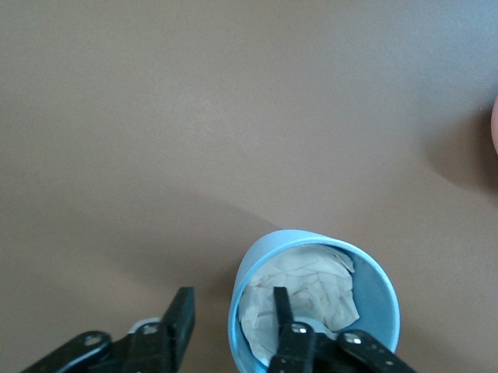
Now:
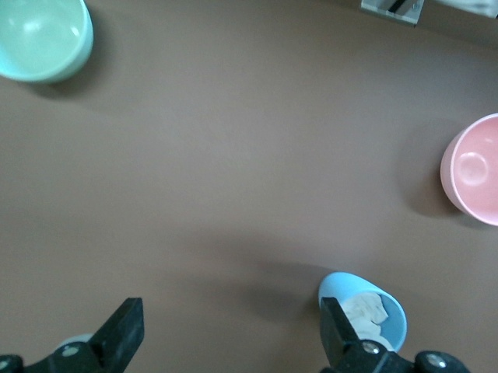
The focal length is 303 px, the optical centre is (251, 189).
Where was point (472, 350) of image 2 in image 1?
out of view
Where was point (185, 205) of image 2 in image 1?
[58, 57]
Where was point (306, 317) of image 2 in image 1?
[215, 298]
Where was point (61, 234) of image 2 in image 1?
out of view
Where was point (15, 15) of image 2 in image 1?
out of view
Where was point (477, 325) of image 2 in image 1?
out of view
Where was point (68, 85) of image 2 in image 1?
out of view
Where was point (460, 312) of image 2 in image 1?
[466, 349]
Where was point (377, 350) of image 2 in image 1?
on the gripper
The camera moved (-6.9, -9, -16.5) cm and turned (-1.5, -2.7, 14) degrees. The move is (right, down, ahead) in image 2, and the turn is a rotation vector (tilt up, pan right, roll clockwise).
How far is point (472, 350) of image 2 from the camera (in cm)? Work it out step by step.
Same point in image 1: out of view, so can't triangulate
Depth by eye ≈ 40.3 cm
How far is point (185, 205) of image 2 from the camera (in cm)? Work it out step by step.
Same point in image 1: (58, 57)
Lens distortion: small
With the camera's turn undone = (58, 57) rotated by (1.5, 2.7, -14) degrees = (49, 100)
Shift in x = 49 − 185 = -136 px
Pixels from centre = 49 − 251 = -202 px
Depth = (focal length × move right − pixels from centre × move ahead) ÷ shift = (303 × (-6.9) − (-202) × (-16.5)) ÷ (-136) = (-2090.7 − 3333) ÷ (-136) = -5423.7 ÷ (-136) = 39.9 cm
